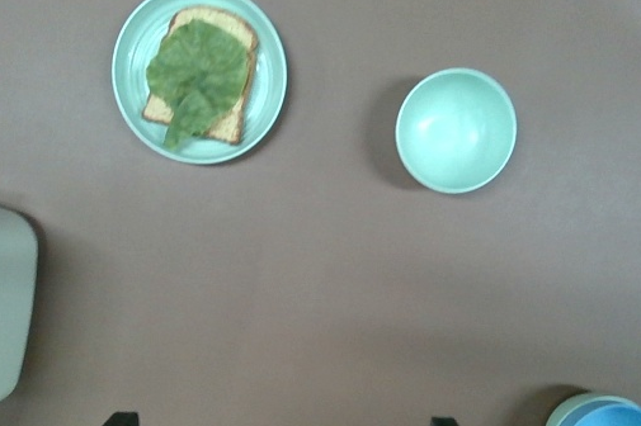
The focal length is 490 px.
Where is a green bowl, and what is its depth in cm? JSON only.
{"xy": [457, 126], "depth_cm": 58.9}
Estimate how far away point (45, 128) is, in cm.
59.0
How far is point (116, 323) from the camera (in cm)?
62.7
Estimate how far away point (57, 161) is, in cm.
59.6
